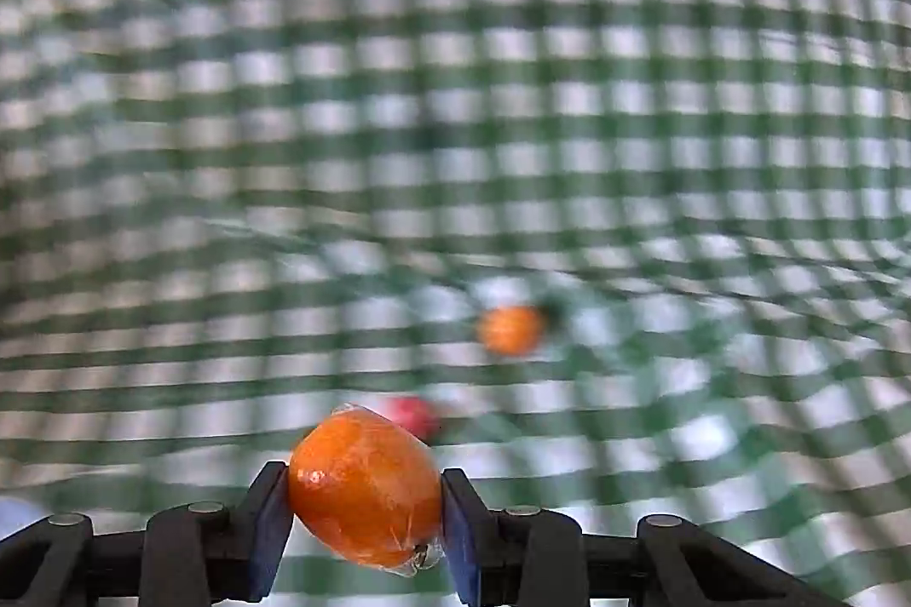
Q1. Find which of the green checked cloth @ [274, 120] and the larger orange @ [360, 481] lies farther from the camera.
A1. the green checked cloth

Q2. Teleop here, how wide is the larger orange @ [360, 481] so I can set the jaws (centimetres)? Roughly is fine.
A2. 3 centimetres

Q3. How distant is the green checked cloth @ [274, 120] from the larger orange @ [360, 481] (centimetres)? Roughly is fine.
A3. 51 centimetres

